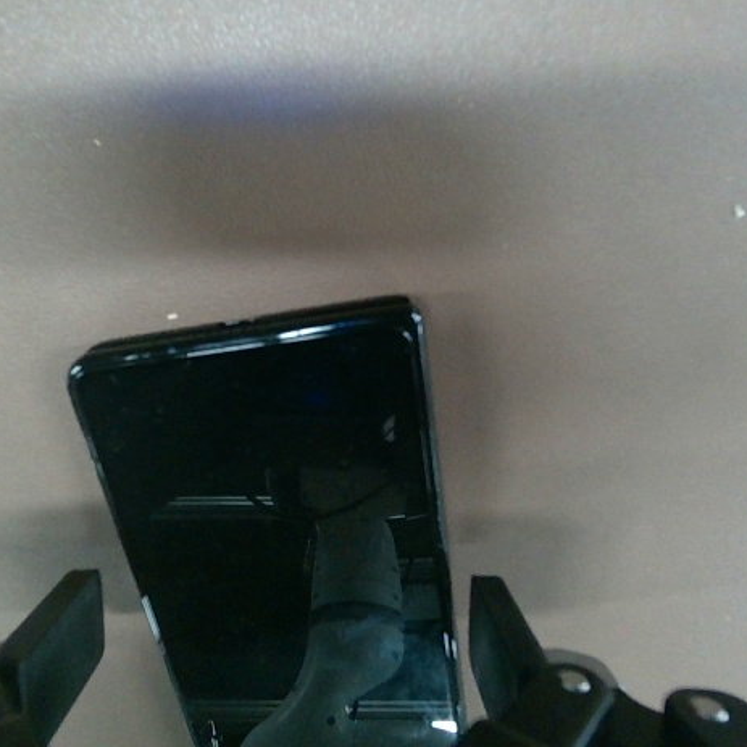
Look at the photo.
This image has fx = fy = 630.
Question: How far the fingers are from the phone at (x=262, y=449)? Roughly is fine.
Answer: 6cm

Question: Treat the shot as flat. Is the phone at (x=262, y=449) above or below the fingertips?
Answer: above

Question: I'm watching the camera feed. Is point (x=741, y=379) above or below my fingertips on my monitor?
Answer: above

